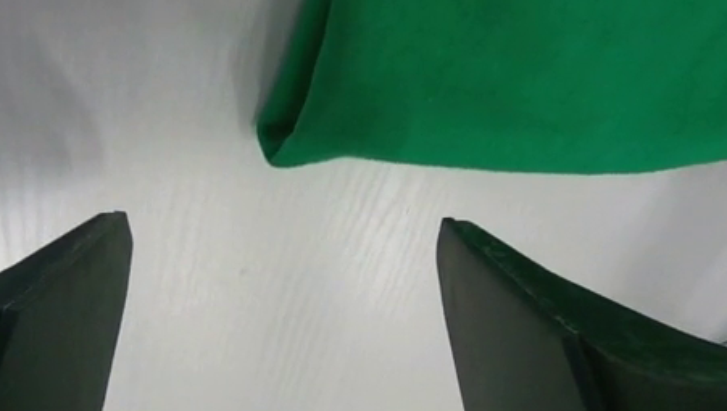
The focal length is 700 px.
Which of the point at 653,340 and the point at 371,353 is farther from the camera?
the point at 371,353

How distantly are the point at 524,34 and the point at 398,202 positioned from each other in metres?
0.068

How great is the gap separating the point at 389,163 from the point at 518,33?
0.177ft

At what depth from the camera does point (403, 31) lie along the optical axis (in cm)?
16.1

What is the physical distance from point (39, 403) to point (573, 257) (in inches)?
9.99

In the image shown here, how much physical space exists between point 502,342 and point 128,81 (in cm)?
9.3

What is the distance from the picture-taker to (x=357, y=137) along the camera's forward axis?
6.98 inches

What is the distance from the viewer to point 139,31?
138 mm

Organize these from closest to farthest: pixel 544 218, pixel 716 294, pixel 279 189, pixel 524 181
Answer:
1. pixel 279 189
2. pixel 524 181
3. pixel 544 218
4. pixel 716 294

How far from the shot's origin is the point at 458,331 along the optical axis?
0.133 meters

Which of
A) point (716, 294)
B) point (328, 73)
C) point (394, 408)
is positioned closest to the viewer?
point (328, 73)

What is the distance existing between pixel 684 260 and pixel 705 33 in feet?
0.614

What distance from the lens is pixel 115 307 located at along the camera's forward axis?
0.134 m

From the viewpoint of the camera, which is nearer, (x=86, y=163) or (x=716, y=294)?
(x=86, y=163)

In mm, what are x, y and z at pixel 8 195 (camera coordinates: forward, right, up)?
(149, -79, 2)

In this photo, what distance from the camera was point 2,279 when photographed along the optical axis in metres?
0.099

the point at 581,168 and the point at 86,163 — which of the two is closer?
the point at 86,163

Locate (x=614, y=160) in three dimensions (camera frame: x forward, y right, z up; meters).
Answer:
(0.237, 0.082, 0.015)

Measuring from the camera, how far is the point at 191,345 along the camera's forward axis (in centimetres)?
21.9

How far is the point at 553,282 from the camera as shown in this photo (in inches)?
4.23

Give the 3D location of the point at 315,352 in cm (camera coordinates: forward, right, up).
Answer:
(25.8, -1.8, -5.3)

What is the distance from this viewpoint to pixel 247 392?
0.253 metres

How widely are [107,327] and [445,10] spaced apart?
102mm
